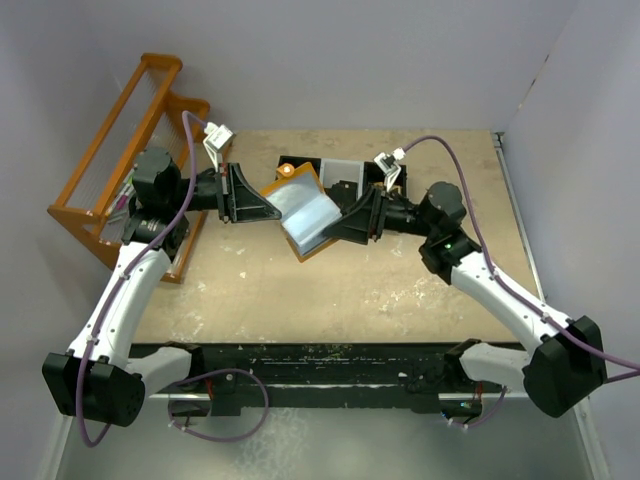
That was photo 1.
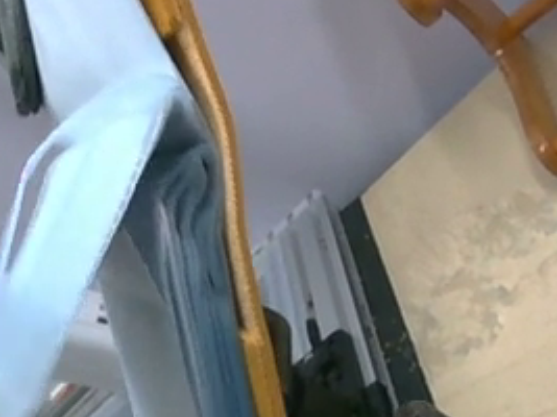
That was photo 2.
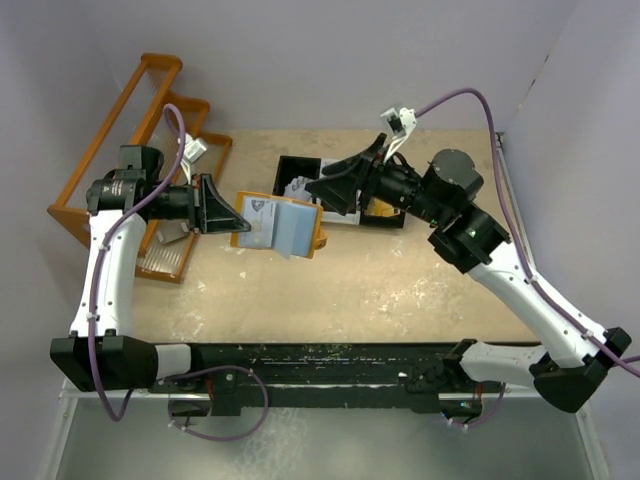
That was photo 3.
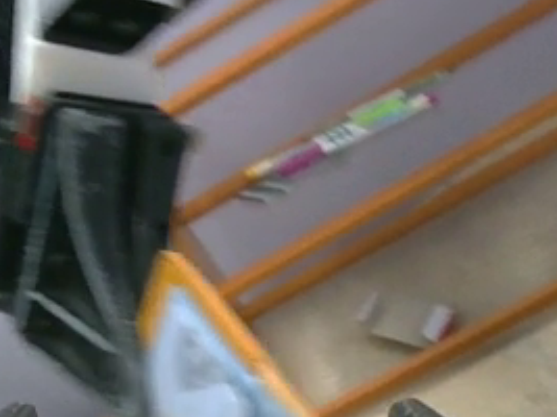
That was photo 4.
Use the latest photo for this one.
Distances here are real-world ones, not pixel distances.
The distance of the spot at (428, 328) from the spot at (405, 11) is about 28.8 cm.
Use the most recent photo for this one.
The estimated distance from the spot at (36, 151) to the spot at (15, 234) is 3.7 cm.
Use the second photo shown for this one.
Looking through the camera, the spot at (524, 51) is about 68.6 cm away.
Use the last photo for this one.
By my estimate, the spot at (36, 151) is 30.8 cm from the camera.
